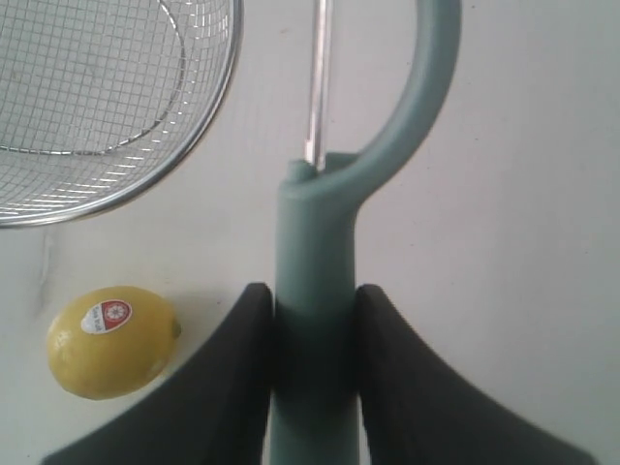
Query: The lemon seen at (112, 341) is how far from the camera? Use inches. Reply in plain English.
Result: The lemon seen at (112, 341) sits 8.9 in from the camera.
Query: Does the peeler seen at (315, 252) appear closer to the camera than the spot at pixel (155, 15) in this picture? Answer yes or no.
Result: Yes
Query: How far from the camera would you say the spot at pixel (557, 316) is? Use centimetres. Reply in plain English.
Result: The camera is separated from the spot at pixel (557, 316) by 26.3 cm.
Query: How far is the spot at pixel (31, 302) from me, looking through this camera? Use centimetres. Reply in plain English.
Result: The camera sees the spot at pixel (31, 302) at a depth of 28.6 cm.
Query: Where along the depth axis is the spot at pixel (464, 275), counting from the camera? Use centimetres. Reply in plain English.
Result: Along the camera's viewing axis, the spot at pixel (464, 275) is 26.7 cm out.
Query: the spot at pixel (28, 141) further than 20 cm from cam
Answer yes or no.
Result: Yes
